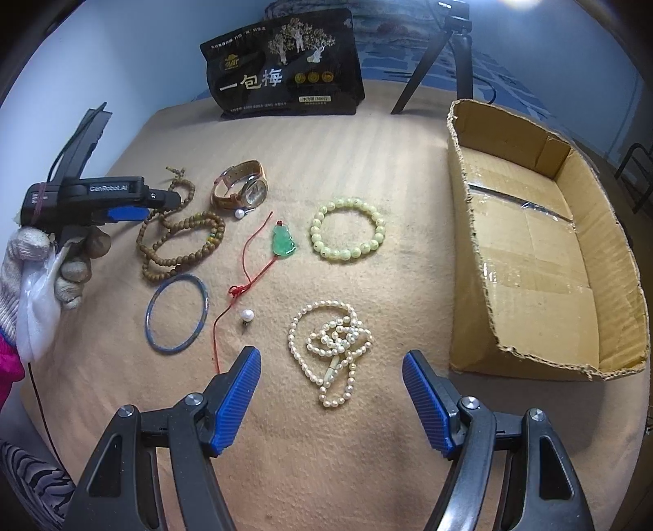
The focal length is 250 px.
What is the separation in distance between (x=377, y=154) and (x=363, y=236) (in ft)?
0.374

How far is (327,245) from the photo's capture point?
0.633 ft

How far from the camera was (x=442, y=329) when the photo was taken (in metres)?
0.151

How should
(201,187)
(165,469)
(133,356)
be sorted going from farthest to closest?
(201,187) → (133,356) → (165,469)

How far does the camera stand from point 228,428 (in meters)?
0.068

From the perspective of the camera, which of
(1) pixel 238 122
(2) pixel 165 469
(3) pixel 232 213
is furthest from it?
(1) pixel 238 122

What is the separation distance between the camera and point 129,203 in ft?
0.530

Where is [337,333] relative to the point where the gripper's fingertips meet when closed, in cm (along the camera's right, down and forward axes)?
(0.4, -0.4, 3.0)

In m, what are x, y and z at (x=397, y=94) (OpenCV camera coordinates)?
(0.112, -0.308, 0.313)

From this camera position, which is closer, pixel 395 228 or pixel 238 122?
pixel 395 228

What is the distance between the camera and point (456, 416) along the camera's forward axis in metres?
0.065

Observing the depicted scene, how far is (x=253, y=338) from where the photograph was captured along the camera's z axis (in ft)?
0.540

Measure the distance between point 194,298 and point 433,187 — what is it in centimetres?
23.3

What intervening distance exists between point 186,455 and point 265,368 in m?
0.109

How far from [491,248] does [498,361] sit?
0.112 m

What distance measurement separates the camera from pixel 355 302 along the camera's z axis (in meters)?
0.167

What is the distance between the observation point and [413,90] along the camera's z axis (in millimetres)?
250

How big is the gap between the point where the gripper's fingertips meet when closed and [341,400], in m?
0.035

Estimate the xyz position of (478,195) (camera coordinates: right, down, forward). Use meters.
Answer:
(0.140, -0.082, 0.193)

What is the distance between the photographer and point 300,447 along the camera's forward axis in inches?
5.11

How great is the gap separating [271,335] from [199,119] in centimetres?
44.6

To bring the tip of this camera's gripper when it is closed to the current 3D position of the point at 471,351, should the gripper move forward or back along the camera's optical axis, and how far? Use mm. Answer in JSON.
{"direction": "back", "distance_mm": 21}

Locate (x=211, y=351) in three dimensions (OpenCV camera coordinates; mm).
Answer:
(-85, 49, 163)

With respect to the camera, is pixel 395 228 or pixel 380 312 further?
pixel 395 228

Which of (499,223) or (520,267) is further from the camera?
(499,223)

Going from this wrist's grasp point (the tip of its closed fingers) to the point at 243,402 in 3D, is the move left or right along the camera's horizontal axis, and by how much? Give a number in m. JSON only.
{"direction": "left", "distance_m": 0.034}

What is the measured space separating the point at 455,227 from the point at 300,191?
142 millimetres
